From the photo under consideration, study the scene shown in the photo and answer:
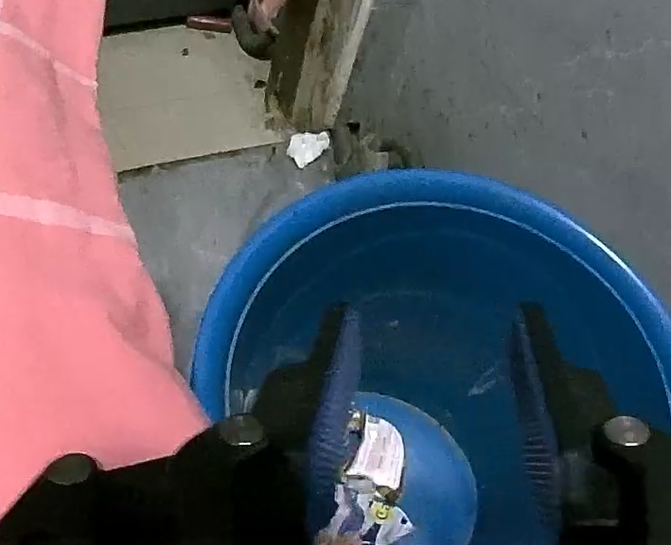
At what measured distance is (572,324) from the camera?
36.0 cm

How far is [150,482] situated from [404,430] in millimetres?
458

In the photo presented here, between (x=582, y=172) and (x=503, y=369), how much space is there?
0.34 metres

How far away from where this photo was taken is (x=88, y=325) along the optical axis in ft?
0.48

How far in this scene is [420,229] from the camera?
1.194 feet

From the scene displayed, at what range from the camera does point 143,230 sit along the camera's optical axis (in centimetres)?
79.8

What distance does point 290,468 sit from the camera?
3.37 inches

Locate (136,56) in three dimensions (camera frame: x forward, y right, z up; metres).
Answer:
(1.024, -0.398, 0.398)

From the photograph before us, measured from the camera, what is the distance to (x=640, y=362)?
31.4 centimetres

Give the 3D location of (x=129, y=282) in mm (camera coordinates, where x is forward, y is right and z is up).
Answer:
(167, -62, -5)

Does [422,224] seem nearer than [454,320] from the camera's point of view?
Yes

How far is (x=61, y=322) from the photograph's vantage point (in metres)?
0.14

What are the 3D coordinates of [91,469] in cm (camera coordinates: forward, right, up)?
(8.3, -3.9, -3.2)

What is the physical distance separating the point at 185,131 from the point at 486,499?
73.8 centimetres

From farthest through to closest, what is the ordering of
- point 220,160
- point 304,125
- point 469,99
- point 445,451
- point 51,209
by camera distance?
1. point 304,125
2. point 220,160
3. point 469,99
4. point 445,451
5. point 51,209

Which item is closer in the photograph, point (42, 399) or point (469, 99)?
point (42, 399)

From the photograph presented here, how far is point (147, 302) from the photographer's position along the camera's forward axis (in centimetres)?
16.7

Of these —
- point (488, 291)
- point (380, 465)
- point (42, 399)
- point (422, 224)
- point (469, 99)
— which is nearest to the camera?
point (42, 399)

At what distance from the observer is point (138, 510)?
0.08 meters

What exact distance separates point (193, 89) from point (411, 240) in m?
0.77

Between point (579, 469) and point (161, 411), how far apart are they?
0.345ft

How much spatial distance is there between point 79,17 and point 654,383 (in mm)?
371

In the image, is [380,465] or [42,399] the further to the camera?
[380,465]
